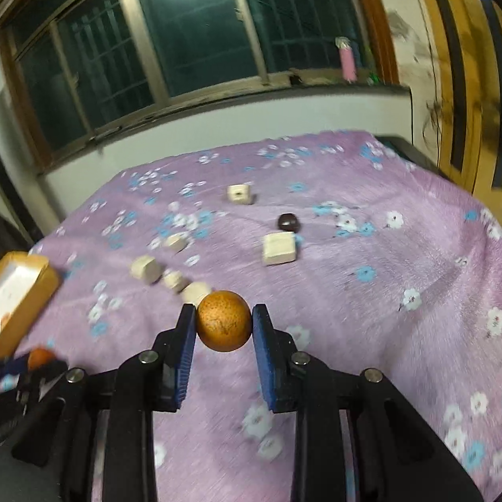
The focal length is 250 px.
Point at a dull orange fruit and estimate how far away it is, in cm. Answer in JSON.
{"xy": [224, 326], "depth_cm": 11.0}
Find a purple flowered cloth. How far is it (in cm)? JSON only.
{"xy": [405, 279], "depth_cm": 18.8}
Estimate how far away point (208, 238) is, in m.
0.330
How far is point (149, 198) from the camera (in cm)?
49.2
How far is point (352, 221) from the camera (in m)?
0.273
